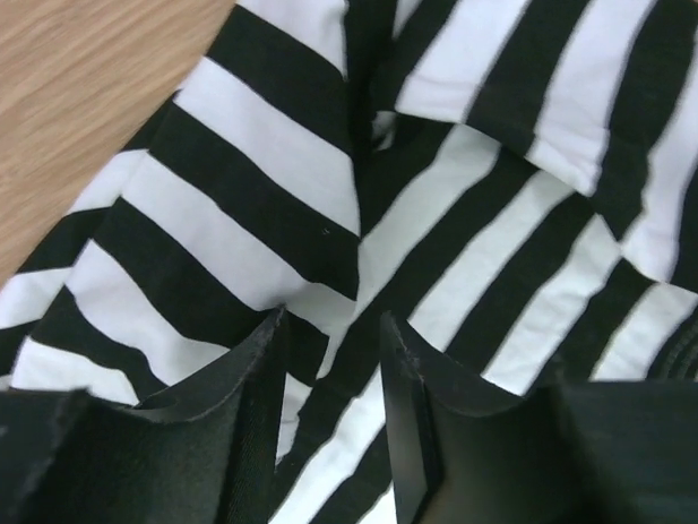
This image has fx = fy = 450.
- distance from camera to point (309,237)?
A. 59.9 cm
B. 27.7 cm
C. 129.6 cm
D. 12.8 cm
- D
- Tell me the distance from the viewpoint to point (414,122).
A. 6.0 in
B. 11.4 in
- A
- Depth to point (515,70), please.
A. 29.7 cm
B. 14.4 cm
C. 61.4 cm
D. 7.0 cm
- B
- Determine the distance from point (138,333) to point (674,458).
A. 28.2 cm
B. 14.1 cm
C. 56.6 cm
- B
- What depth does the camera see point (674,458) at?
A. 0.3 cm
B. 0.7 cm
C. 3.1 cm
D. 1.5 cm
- C
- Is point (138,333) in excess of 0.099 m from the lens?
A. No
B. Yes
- B
